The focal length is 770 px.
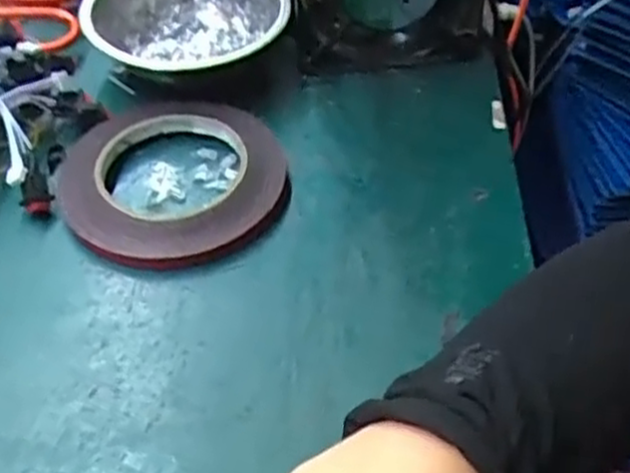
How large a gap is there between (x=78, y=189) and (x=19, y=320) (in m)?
0.080

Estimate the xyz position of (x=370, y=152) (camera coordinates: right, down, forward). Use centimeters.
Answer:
(3.3, -5.1, 45.8)

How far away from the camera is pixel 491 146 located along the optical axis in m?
0.462

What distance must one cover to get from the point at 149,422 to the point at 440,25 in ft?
1.007

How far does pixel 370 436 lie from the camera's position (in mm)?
250

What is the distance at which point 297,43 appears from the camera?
1.649 feet

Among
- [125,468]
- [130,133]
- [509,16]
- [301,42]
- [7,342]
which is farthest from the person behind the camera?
[509,16]

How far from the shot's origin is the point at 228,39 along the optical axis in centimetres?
52.8

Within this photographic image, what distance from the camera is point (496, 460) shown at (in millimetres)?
238

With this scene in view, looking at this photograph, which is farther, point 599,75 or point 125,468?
point 599,75

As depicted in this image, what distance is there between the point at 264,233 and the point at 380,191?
0.228ft

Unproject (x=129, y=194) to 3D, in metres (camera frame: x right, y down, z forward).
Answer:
(-0.104, -0.024, 0.437)

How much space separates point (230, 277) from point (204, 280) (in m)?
0.013

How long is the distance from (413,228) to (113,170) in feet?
0.569

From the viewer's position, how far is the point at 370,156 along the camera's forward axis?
455 mm

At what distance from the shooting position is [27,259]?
0.401m

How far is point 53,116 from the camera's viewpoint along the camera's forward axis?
46.1 cm

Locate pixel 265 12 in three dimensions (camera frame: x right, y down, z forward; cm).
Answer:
(-3.4, -15.5, 53.1)

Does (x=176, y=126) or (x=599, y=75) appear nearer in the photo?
(x=176, y=126)

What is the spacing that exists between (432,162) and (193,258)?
0.497 ft

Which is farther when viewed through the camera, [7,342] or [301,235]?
[301,235]

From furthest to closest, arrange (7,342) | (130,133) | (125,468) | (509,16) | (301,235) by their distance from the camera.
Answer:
(509,16) > (130,133) > (301,235) > (7,342) > (125,468)

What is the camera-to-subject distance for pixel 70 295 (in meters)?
0.386
